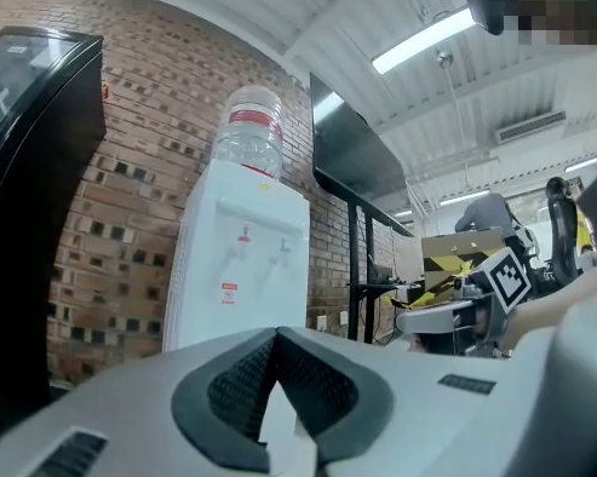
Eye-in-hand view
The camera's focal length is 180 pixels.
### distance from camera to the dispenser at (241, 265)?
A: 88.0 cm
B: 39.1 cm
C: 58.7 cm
B

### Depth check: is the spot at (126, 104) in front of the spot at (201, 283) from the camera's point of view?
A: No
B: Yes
A

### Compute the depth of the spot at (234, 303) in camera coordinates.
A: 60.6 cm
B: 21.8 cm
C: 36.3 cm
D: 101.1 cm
C

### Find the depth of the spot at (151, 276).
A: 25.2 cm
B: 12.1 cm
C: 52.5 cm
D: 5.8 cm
C

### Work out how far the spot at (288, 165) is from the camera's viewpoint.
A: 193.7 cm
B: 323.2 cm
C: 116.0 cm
C

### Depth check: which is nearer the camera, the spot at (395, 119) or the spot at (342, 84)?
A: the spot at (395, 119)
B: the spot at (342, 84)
B

